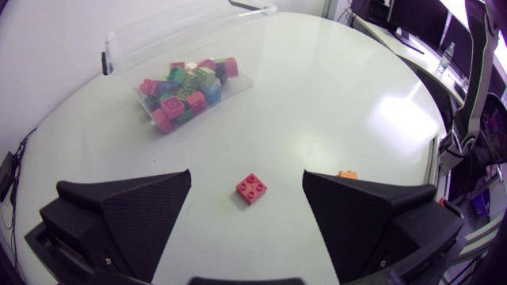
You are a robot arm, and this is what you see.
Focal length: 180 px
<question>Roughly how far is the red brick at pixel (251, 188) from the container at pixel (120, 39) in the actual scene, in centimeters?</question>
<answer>roughly 35.6 cm</answer>
